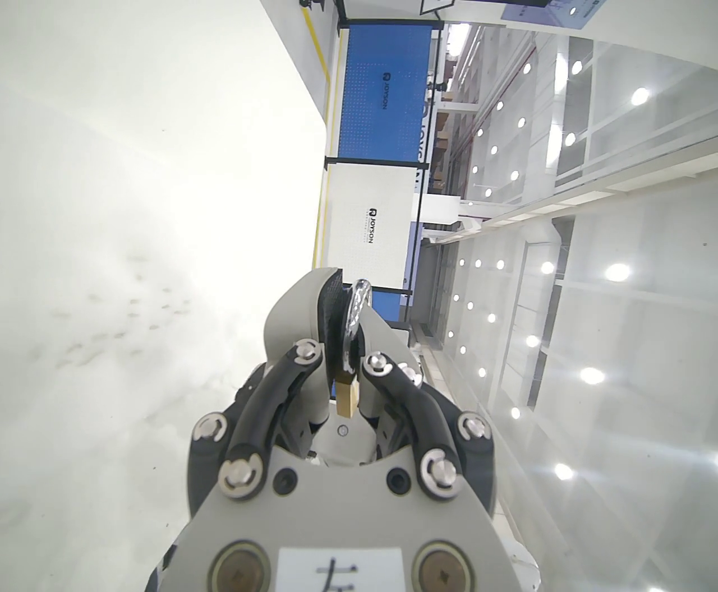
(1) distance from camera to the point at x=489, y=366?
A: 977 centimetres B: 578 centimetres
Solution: B
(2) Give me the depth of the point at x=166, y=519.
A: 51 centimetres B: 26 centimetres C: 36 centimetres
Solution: B
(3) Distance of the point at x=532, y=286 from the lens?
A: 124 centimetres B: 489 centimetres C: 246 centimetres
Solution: B
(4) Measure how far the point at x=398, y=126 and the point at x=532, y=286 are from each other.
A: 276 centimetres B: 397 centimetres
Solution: B
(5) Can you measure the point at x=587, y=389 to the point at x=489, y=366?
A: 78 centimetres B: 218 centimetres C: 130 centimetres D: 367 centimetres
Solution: B
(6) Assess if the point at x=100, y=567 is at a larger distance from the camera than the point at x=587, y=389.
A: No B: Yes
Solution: A
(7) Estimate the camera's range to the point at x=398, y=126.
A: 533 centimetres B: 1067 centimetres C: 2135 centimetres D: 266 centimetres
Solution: D
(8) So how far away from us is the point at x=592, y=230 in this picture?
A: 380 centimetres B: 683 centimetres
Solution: A
